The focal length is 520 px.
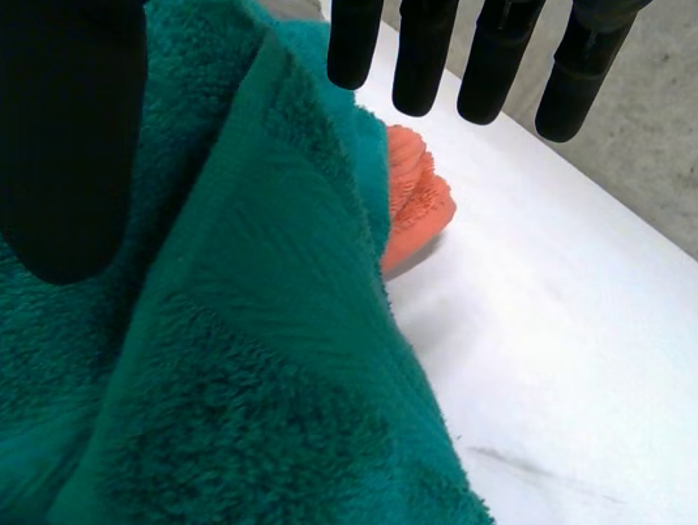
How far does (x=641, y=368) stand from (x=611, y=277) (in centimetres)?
10.4

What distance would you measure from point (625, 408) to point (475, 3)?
1.839 feet

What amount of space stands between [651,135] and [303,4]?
0.425 meters

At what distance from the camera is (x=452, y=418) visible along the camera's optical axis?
22.5cm

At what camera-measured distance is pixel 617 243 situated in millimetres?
495

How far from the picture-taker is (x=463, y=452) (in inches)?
8.40

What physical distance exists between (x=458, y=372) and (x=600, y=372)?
0.379ft

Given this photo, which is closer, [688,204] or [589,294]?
[589,294]

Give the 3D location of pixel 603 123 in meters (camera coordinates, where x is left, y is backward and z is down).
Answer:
(-0.309, -0.617, -0.169)

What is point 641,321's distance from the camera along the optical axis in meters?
0.390

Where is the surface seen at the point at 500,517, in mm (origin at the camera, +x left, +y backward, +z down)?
(-58, -199, 97)

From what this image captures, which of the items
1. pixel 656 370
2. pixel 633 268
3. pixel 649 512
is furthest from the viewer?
pixel 633 268

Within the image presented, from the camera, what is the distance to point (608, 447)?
0.263 meters

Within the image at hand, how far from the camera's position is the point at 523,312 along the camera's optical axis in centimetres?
31.7

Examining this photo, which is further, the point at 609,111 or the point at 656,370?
the point at 609,111

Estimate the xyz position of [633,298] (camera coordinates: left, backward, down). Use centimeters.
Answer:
(-22.9, -41.6, 2.9)

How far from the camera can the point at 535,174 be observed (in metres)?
0.525

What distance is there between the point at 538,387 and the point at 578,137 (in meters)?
0.469

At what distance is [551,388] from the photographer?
275 mm

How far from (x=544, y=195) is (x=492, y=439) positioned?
1.069 feet

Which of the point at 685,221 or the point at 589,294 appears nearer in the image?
the point at 589,294

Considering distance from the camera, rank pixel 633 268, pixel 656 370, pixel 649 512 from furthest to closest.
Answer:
pixel 633 268, pixel 656 370, pixel 649 512

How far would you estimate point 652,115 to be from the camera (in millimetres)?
586
